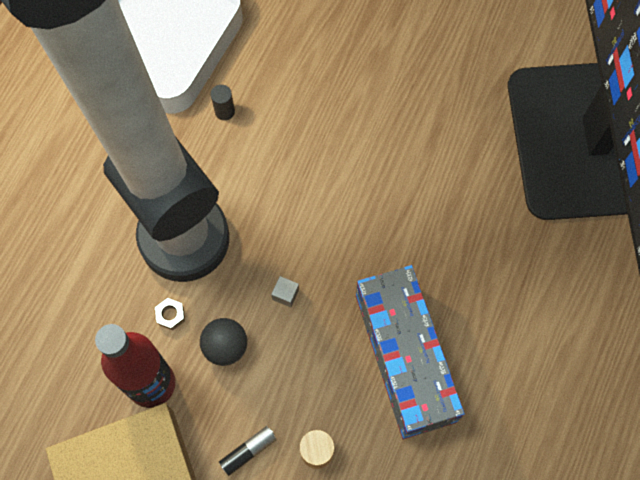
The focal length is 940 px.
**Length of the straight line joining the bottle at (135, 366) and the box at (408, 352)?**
Close to 31.2 centimeters.

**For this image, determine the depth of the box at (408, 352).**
Approximately 108.2 centimeters.

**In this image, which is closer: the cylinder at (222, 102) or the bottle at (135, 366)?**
I'd say the bottle.

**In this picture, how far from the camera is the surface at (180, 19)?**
Looks like 130.7 centimeters.

